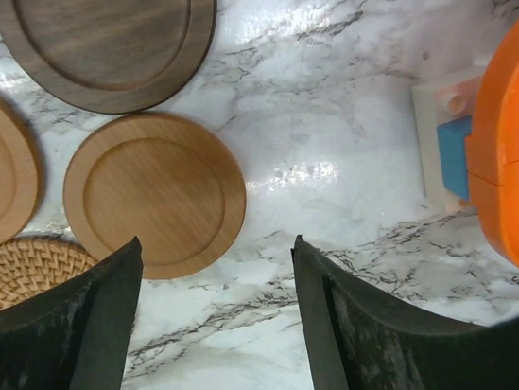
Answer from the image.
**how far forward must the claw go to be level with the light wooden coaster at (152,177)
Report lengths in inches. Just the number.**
1.7

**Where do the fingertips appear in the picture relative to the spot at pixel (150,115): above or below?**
below

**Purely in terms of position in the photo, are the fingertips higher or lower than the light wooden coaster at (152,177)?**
lower

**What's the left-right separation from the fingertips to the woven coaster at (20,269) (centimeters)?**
left by 10.6

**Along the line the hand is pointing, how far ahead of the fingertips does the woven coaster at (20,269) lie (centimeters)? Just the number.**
1.8

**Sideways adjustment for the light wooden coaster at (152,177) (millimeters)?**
left by 32

